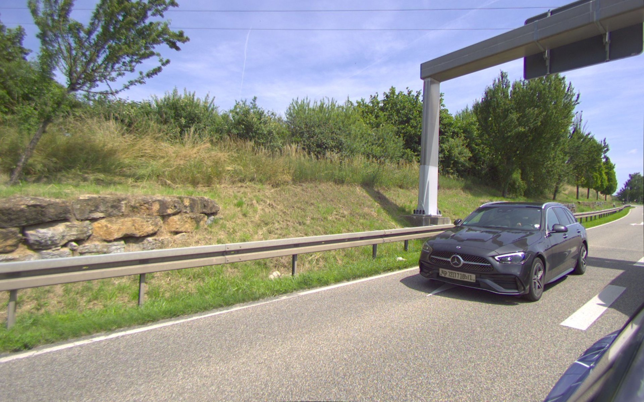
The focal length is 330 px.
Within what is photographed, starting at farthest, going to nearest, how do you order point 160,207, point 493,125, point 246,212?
point 493,125 > point 246,212 > point 160,207

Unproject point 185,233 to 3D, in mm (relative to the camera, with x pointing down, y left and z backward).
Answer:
(800, 3017, -7611)

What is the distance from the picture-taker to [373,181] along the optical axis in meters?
15.0

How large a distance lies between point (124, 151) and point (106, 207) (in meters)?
3.64

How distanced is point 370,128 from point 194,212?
1359cm

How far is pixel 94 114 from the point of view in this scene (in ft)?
34.7

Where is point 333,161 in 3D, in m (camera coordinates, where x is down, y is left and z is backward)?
(-1.39, -0.64, -13.55)

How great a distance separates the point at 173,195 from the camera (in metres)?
7.59

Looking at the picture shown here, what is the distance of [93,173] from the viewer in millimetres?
8225

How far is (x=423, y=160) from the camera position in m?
13.0

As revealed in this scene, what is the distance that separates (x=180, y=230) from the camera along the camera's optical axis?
24.7 feet

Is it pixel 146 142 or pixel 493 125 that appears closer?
pixel 146 142

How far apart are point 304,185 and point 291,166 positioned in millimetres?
987

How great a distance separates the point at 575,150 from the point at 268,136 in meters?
26.7

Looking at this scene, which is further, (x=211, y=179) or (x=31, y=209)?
(x=211, y=179)

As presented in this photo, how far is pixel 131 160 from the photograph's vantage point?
357 inches

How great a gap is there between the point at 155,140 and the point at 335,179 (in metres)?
6.63

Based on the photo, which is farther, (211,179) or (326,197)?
(326,197)

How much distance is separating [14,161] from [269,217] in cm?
588

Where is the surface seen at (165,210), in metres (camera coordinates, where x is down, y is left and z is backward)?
(0.28, 3.27, -7.17)

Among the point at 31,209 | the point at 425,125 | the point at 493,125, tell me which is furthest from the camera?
the point at 493,125

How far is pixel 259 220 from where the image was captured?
9233 mm

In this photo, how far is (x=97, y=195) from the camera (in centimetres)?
631
